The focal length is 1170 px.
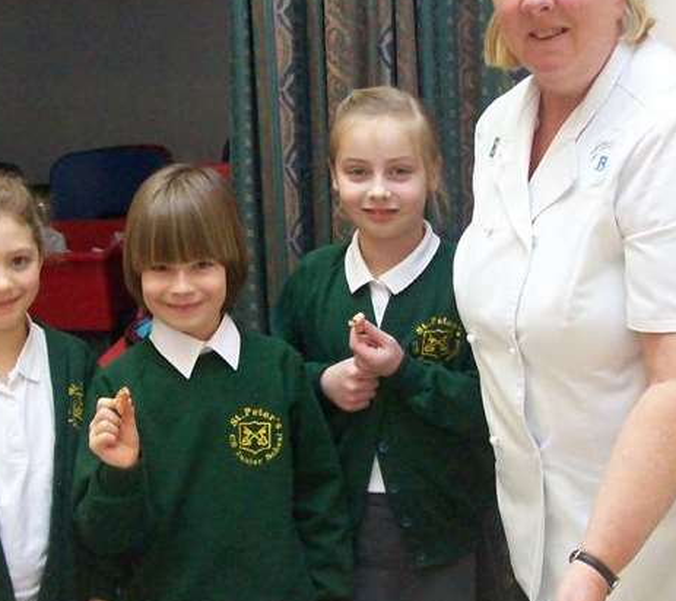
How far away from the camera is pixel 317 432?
1.66 metres

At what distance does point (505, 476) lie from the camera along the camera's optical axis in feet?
4.86

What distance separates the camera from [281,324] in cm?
185

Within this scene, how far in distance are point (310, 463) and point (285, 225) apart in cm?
60

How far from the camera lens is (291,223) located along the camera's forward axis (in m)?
2.12

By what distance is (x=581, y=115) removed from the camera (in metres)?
1.33

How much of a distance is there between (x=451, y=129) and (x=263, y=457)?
0.75 metres

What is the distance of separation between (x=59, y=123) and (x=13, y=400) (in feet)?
14.0

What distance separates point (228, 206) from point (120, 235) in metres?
1.73

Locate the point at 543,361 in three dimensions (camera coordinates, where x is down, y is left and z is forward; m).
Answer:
(0.07, -0.23, 1.34)

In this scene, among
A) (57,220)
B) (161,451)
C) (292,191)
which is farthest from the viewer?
(57,220)

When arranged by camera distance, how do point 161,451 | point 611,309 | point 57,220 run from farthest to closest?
point 57,220, point 161,451, point 611,309

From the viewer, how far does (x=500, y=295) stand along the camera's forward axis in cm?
137

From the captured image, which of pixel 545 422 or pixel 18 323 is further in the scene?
pixel 18 323

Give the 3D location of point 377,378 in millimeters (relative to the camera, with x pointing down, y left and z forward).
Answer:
(111, -56, 1674)

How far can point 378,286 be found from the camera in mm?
1735

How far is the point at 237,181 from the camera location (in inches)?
84.7

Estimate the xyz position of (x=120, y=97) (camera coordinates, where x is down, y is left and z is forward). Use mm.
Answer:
(-979, 1046, 5603)

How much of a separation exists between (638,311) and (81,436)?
809 millimetres

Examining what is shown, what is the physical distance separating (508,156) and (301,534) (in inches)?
24.1

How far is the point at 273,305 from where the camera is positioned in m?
2.15

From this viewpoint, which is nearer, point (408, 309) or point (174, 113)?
point (408, 309)
